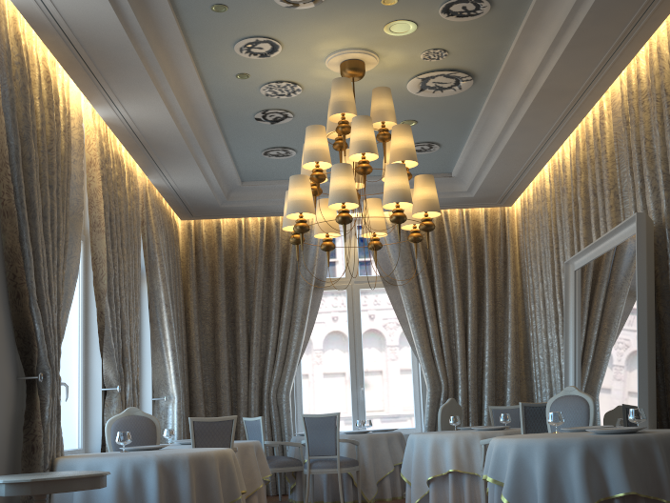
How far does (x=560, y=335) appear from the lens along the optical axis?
10.4m

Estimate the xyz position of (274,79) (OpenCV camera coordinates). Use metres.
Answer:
(-0.59, -1.67, 8.31)

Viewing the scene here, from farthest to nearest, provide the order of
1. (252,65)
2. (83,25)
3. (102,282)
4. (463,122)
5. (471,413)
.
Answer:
1. (471,413)
2. (463,122)
3. (102,282)
4. (252,65)
5. (83,25)

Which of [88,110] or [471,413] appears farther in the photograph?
[471,413]

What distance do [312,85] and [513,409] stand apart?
5.03 m

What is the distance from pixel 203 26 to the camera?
7.16 m

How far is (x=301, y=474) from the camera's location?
1063 centimetres

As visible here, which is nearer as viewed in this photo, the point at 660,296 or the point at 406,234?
the point at 660,296

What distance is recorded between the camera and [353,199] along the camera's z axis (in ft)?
22.9

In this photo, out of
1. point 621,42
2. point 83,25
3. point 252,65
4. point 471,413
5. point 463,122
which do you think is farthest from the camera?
point 471,413

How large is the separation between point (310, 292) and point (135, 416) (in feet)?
15.8

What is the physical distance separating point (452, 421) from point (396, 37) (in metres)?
4.43

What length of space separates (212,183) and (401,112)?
9.54ft

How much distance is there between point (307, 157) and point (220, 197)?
4511mm

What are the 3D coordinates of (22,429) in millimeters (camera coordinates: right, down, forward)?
(-2385, 1355, 6407)

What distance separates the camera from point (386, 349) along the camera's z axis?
1912 centimetres

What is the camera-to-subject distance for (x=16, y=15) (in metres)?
6.53

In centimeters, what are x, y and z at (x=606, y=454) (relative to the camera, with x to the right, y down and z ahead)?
(184, 137, 563)

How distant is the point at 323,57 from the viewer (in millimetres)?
7863

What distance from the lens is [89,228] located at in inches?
335

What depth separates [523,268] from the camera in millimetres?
12553

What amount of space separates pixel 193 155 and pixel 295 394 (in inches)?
174

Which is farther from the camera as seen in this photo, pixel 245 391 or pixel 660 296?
pixel 245 391
